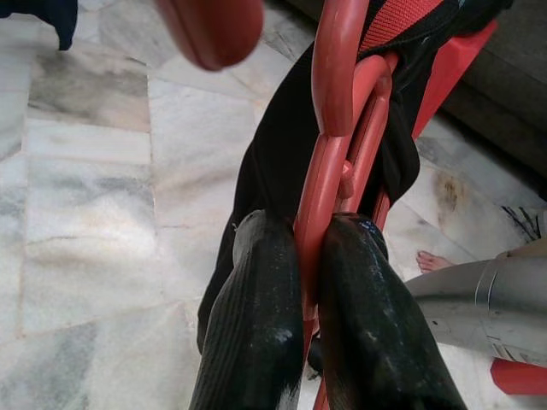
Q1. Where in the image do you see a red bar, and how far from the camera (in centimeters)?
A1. (329, 171), 8.1 centimeters

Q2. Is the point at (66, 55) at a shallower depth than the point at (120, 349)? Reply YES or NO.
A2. NO

